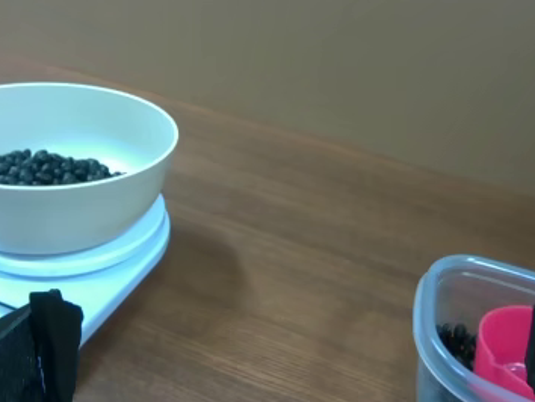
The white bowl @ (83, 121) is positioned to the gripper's left.
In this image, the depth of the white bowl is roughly 0.411 meters.
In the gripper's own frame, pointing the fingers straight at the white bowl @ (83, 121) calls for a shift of 0.188 meters to the left and 0.082 meters down.
